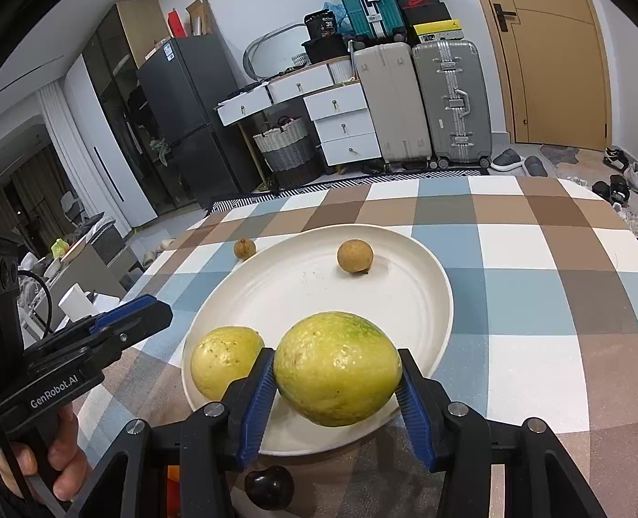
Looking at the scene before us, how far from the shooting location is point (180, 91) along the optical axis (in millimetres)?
1531

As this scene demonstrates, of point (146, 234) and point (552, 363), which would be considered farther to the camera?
point (146, 234)

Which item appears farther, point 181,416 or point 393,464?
point 181,416

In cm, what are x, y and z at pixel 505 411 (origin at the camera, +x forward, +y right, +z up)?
(10.5, 9.7, -7.7)

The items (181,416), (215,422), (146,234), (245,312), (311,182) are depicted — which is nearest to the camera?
(215,422)

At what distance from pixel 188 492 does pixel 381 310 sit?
0.544 feet

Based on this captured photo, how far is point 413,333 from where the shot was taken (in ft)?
0.532

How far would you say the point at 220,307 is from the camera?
235mm

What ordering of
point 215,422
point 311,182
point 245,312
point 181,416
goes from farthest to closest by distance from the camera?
1. point 311,182
2. point 245,312
3. point 181,416
4. point 215,422

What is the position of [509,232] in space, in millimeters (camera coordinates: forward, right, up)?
(209, 171, 29)

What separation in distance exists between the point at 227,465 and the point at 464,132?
1568mm

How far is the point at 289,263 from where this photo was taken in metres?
0.262

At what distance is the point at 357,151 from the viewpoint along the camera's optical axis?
1.561m

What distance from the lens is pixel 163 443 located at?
5.9 cm

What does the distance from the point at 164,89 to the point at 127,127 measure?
777 mm

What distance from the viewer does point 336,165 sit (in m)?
1.716

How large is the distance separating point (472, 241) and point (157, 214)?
3090 mm

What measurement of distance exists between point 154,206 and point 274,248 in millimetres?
2926

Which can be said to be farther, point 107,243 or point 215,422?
point 107,243

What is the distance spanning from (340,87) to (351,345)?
1.573 m

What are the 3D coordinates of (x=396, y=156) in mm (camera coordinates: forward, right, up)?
(1492, 438, 600)

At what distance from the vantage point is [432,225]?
0.254m

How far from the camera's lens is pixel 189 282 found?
0.334 m
